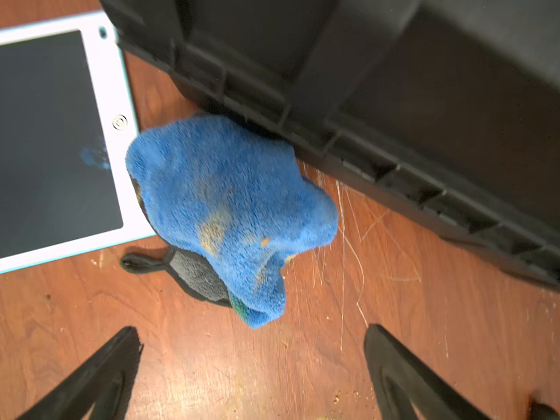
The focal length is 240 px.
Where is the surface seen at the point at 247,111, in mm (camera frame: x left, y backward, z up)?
(17, -118, 46)

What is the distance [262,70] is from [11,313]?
27.4cm

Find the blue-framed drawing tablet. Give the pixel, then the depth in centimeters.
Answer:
(21,145), 17.7 centimeters

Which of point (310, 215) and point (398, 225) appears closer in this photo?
point (310, 215)

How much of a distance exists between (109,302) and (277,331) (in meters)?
0.153

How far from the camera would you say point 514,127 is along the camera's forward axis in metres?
0.079

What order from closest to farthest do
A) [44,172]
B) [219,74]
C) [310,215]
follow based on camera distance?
[219,74], [310,215], [44,172]

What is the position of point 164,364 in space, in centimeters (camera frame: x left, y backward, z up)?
(10.4, -20.3, -12.9)

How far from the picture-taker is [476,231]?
0.432ft

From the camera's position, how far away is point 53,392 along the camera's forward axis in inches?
2.28

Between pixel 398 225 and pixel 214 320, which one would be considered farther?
pixel 398 225

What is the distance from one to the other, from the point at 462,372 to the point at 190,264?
0.943 feet

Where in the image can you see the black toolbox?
(402, 109)

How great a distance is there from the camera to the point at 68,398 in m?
0.057

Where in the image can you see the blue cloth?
[227,211]

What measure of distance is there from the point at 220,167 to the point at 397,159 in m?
0.094

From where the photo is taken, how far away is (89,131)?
0.186 metres

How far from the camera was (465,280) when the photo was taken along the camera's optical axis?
0.254 meters

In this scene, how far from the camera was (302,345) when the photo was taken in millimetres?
226

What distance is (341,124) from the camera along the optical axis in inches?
4.09
